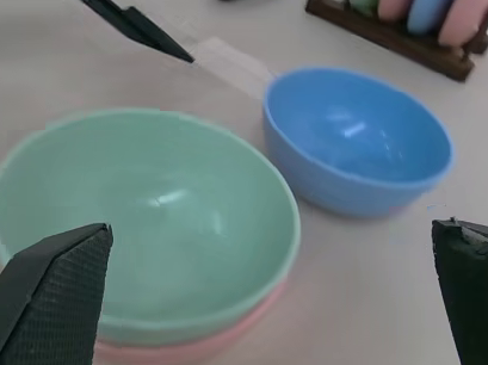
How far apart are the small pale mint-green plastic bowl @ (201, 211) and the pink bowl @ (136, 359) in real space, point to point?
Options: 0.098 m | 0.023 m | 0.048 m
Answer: 0.098 m
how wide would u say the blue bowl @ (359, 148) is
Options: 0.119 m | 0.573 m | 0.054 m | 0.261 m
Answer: 0.119 m
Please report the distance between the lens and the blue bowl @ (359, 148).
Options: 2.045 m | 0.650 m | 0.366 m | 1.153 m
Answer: 0.366 m
